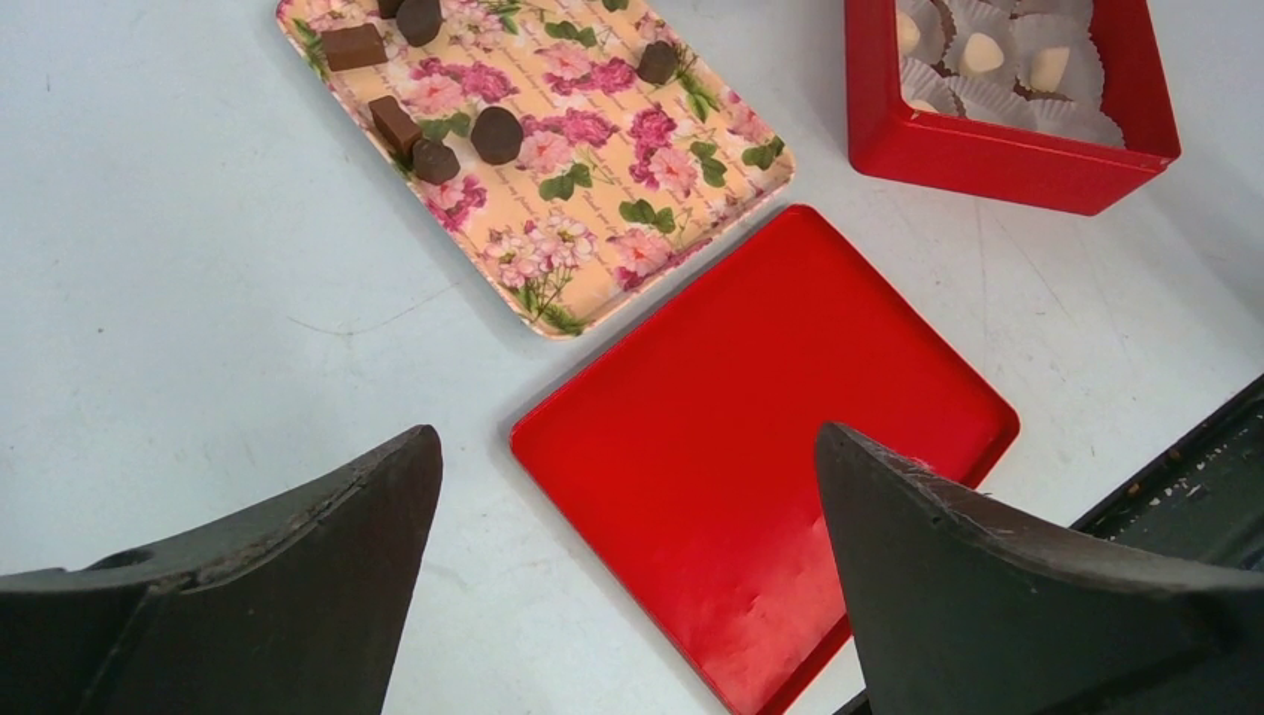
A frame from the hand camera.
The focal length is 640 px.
In this picture, how far from the camera is the floral tray at pixel <652, 163>? A rough figure will do.
Answer:
0.42 metres
need distance the floral tray at pixel <652, 163> to the dark chocolate at pixel <498, 130>
A rough figure will do.
Answer:
0.10 metres
Could you work out the distance between the red lid at pixel <665, 447> and the red box at pixel <932, 149>? A rough figure will do.
Answer:
0.26 metres
Give the depth of the red lid at pixel <665, 447> relative to the camera. A rough figure will do.
Answer:
0.36 metres
Can I get the width of the dark chocolate at pixel <498, 130>? A rough figure will do.
Answer:
0.03 metres
